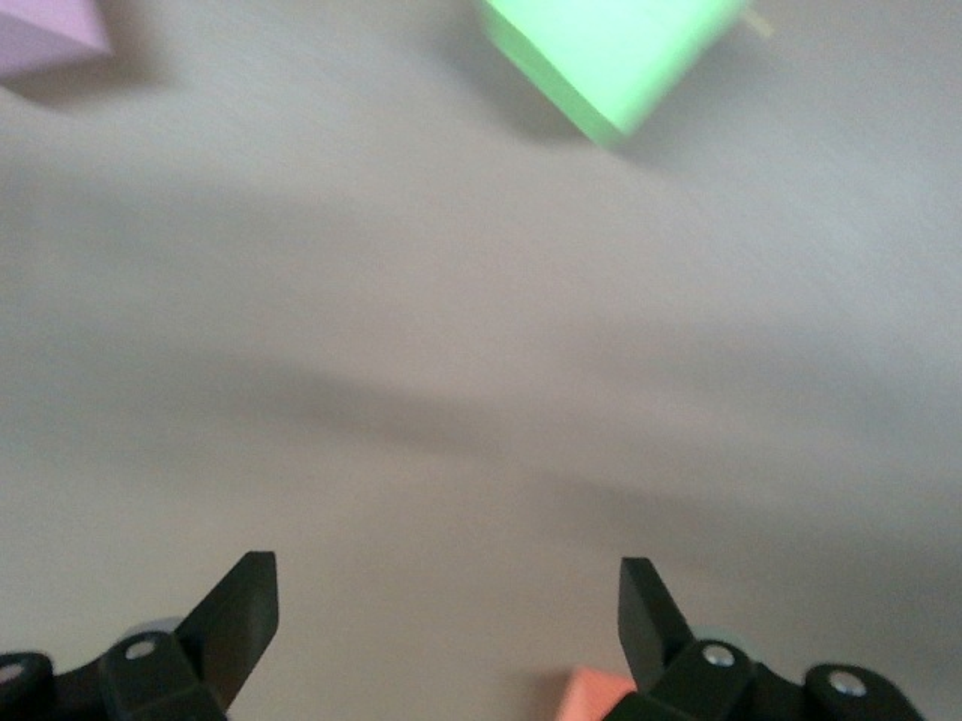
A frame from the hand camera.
jaw tip to the green block @ (609, 53) distance ... 173 mm
